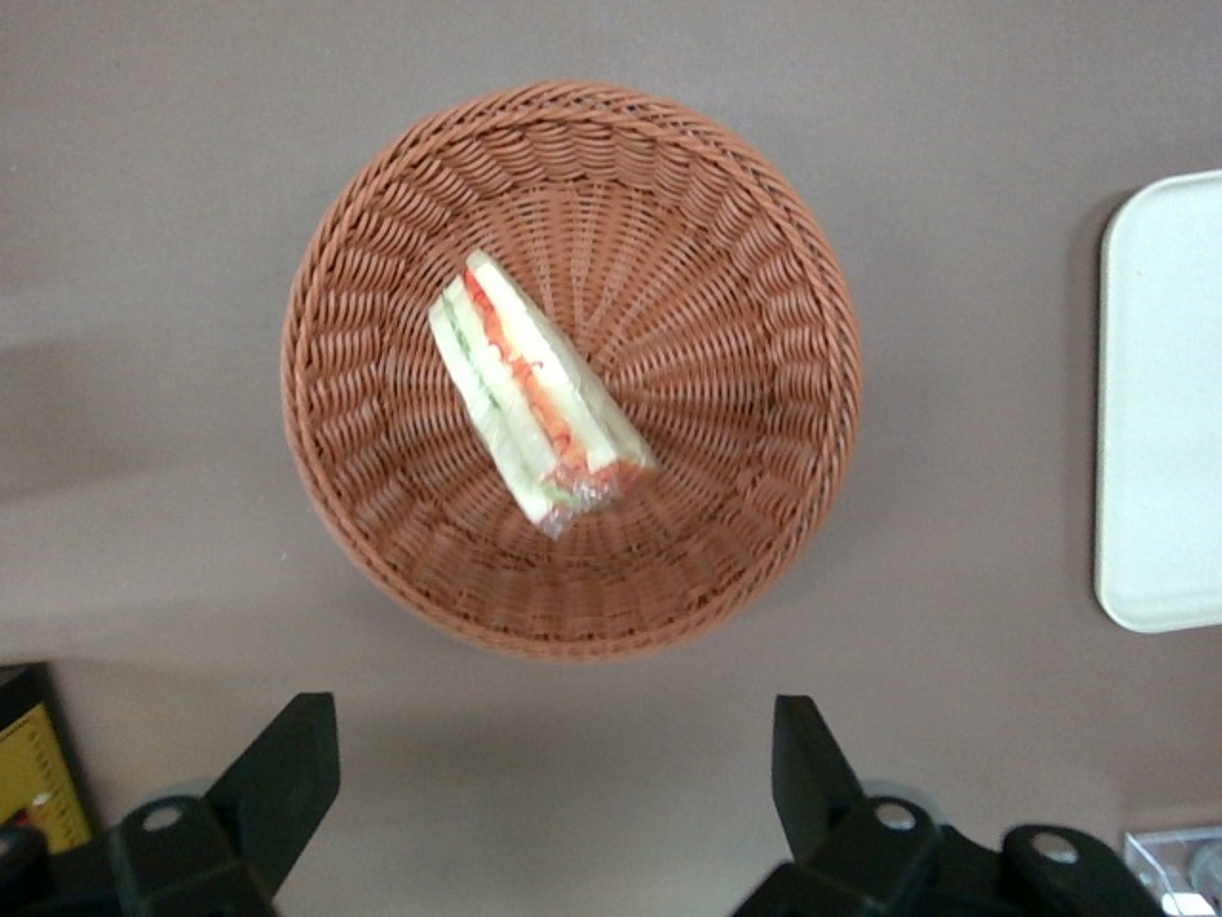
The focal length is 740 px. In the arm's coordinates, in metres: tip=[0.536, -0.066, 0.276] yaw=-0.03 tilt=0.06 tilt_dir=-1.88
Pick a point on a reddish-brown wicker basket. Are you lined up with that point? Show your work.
Reddish-brown wicker basket: at (680, 262)
Going straight down, the gripper lands at: (590, 513)
Gap right in the picture: about 0.045 m
Gap up in the picture: about 0.107 m
Picture right, in the arm's axes = (cos(yaw), sin(yaw)) = (cos(-0.03), sin(-0.03)) = (1.000, -0.030)
Picture up, in the arm's axes = (-sin(yaw), cos(yaw)) = (0.030, 1.000)
Move = gap right * picture right + gap up * picture up = 0.045 * (1.000, -0.030) + 0.107 * (0.030, 1.000) = (0.048, 0.106) m
Goal = tip + move = (0.536, -0.066) + (0.048, 0.106) = (0.584, 0.040) m
Length of the move = sqrt(0.048^2 + 0.106^2) = 0.116 m
Lined up (within 0.02 m)? 0.116 >= 0.02, so no
